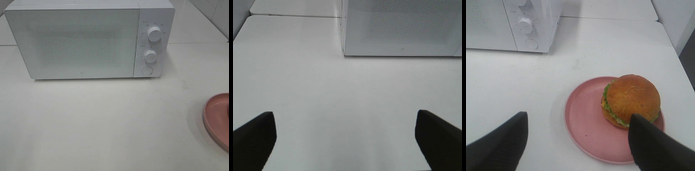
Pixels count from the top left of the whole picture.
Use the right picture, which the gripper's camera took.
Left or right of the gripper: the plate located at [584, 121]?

Right.

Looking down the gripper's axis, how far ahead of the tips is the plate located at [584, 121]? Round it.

Something like 9 inches.

